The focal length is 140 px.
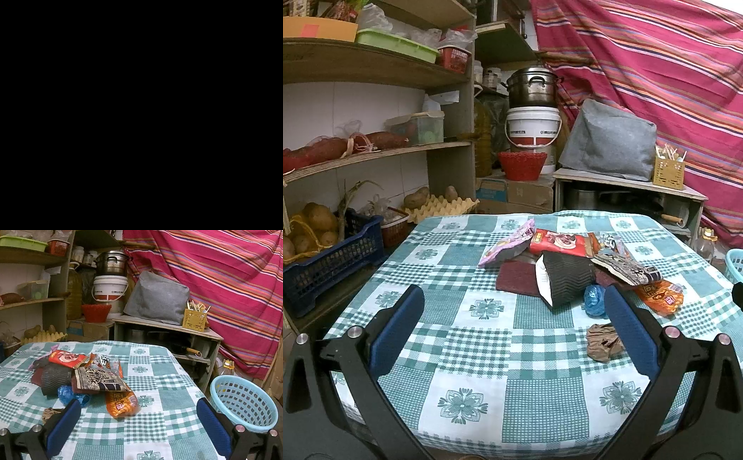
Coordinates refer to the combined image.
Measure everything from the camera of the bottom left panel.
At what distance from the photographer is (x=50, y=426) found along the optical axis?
0.199 ft

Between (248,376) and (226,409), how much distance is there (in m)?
1.52

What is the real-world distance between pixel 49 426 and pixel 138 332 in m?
1.02

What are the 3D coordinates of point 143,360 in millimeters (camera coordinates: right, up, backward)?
(9, -57, -520)

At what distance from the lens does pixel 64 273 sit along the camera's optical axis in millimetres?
791

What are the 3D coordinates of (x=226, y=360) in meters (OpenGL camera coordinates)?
(0.884, -0.139, -1.265)

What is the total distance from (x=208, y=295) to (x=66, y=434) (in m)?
1.31

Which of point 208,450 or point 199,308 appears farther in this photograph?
point 199,308

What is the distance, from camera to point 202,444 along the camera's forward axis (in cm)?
18.9

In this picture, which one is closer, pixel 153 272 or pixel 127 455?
pixel 127 455

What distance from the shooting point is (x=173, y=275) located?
1160 mm

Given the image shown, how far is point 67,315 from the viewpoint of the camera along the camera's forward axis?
3.071 feet

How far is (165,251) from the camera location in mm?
1080

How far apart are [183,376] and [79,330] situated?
785 millimetres

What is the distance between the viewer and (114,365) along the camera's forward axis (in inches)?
16.13

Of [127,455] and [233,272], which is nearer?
[127,455]

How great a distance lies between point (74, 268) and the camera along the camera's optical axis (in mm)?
977
